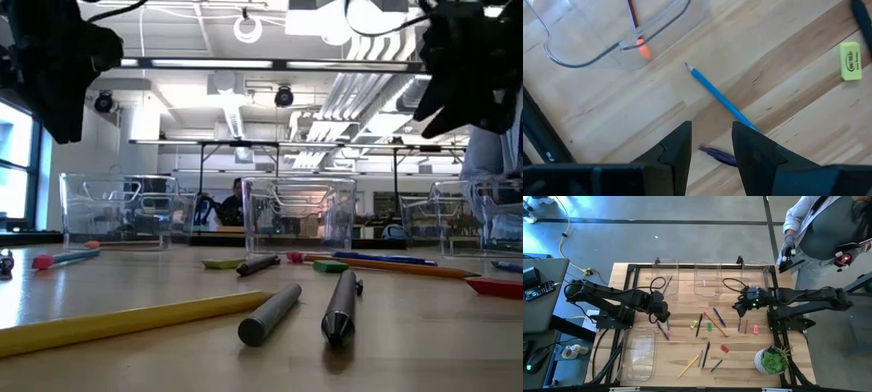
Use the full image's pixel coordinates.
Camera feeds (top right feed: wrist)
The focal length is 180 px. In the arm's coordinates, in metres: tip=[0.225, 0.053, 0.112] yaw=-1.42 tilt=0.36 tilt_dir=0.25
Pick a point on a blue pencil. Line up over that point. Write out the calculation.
Blue pencil: pixel (720, 98)
Going straight down, the gripper lands at: (710, 114)
Gap right in the picture: about 0.013 m
Gap up in the picture: about 0.022 m
Picture right, in the arm's axes = (cos(yaw), sin(yaw)) = (cos(-1.42), sin(-1.42)) = (0.150, -0.989)
Picture up, in the arm's axes = (-sin(yaw), cos(yaw)) = (0.989, 0.150)
Move = gap right * picture right + gap up * picture up = 0.013 * (0.150, -0.989) + 0.022 * (0.989, 0.150) = (0.024, -0.010) m
Goal = tip + move = (0.225, 0.053) + (0.024, -0.010) = (0.249, 0.043) m
Length of the move = sqrt(0.024^2 + (-0.010)^2) = 0.026 m
Already lined up (within 0.02 m)? 0.026 >= 0.02, so no
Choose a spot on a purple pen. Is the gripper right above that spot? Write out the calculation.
Purple pen: pixel (717, 155)
Going straight down, the gripper lands at: (710, 114)
Gap right in the picture: about 0.010 m
Gap up in the picture: about -0.056 m
Picture right, in the arm's axes = (cos(yaw), sin(yaw)) = (cos(-1.42), sin(-1.42)) = (0.150, -0.989)
Picture up, in the arm's axes = (-sin(yaw), cos(yaw)) = (0.989, 0.150)
Move = gap right * picture right + gap up * picture up = 0.010 * (0.150, -0.989) + (-0.056) * (0.989, 0.150) = (-0.054, -0.018) m
Goal = tip + move = (0.225, 0.053) + (-0.054, -0.018) = (0.171, 0.035) m
Length of the move = sqrt((-0.054)^2 + (-0.018)^2) = 0.057 m
Lined up (within 0.02 m)? 0.057 >= 0.02, so no
